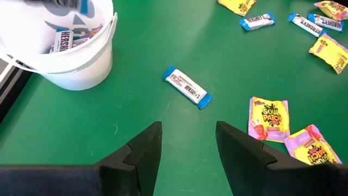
Along the tool axis, the loose white-and-blue bar at <188, 87> sits beyond the tool tip by 20.5 cm.
